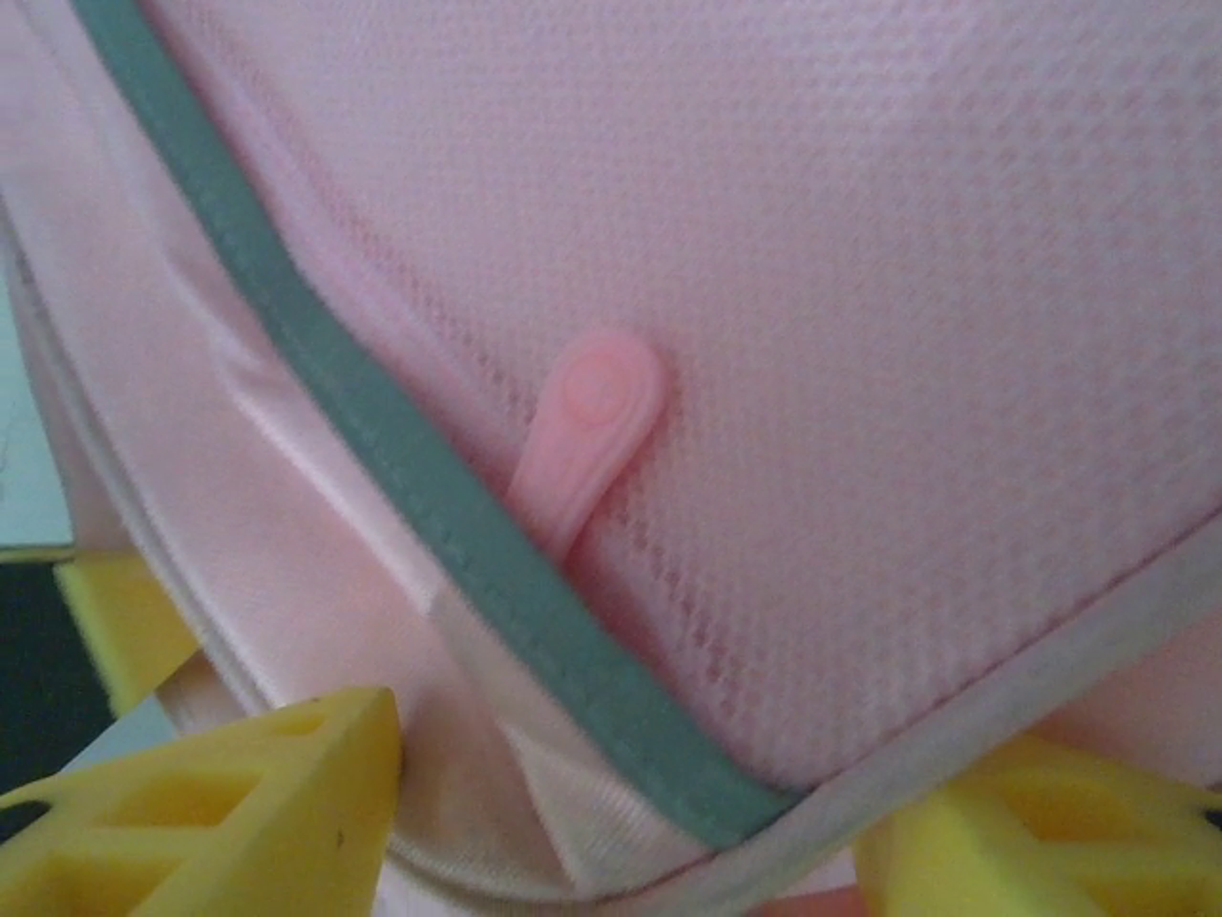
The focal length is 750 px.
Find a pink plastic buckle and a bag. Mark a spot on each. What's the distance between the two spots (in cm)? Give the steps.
Pink plastic buckle: at (604, 428), depth ≈ 7.6 cm
Bag: at (697, 392), depth ≈ 7.2 cm
Difference across the image ≈ 1.0 cm
Depth difference = 7.6 − 7.2 = 0.4 cm
Distance = √(difference across the image² + depth difference²) = √(1.0² + 0.4²) = 1.1 cm
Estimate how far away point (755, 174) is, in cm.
6.7
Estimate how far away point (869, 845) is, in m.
0.083
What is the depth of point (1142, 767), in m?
0.075
